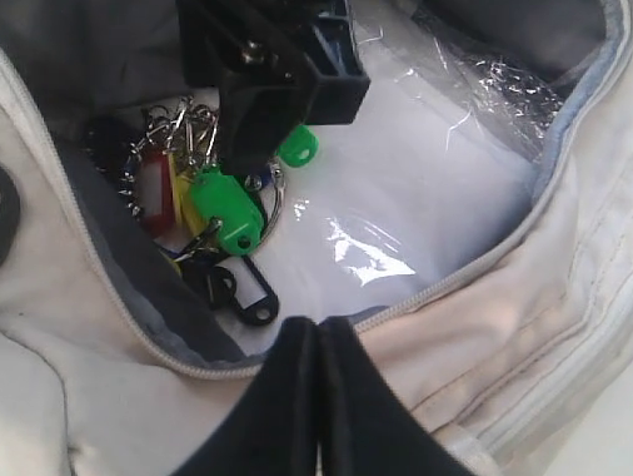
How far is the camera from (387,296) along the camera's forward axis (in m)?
0.308

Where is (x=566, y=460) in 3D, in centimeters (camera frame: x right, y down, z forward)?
(12.7, 11.2, 32.7)

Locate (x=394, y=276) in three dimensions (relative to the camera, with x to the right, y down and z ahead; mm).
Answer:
(39, 19, 312)

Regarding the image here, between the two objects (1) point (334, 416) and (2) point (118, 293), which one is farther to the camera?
(2) point (118, 293)

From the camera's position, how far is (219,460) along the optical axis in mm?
73

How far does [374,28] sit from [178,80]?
130 mm

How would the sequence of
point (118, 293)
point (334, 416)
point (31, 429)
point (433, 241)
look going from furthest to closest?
point (433, 241) → point (118, 293) → point (31, 429) → point (334, 416)

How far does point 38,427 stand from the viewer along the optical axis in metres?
0.155

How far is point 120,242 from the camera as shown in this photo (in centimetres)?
23.9

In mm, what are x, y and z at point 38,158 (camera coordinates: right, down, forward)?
(-97, -28, 213)

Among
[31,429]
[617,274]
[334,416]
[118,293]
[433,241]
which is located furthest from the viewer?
[433,241]

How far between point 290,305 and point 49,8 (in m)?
0.182

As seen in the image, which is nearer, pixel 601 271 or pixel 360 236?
pixel 601 271

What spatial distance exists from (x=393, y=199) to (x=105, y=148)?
0.514 feet

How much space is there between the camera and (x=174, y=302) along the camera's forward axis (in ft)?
0.755

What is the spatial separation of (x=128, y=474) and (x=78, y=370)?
3.0cm

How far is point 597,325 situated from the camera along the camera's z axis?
9.08 inches

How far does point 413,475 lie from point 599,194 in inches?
9.41

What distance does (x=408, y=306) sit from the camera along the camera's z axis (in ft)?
0.670

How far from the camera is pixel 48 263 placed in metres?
0.202

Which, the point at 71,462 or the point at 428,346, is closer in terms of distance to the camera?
the point at 71,462

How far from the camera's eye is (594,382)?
227 millimetres

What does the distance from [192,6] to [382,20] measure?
20.6 cm
